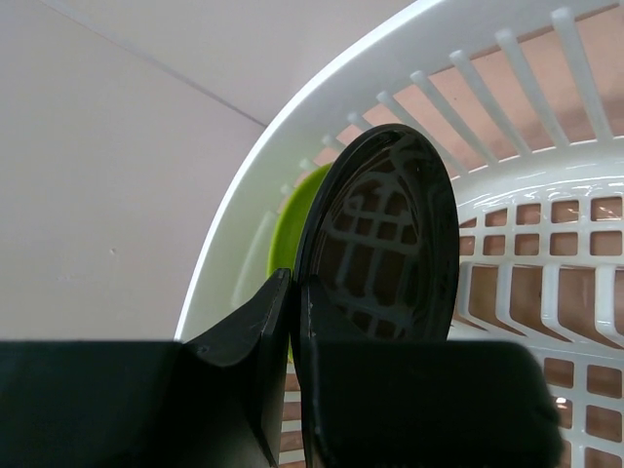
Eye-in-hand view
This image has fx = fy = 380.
Which is closest to the camera between the surface at column 187, row 85 and the surface at column 508, row 149?
surface at column 508, row 149

Say which is more distant from the camera: the surface at column 58, row 317 or the surface at column 583, row 148.
surface at column 58, row 317

Need to know if the surface at column 149, row 400 is further from the camera than the surface at column 413, row 119.
No.

depth of the surface at column 43, row 65
I need it in inches. Digits only.
14.3

I want to know how far the surface at column 413, row 119 is from the surface at column 187, row 85. I need it in inches. Digits only.
13.3

How far apart, point to point, are the surface at column 58, row 317 and the surface at column 43, row 65 in inches? Digits only.
9.5

I'd like to know the distance between the surface at column 149, row 400 and the surface at column 508, row 149. I need it in inches. Digits only.
10.6

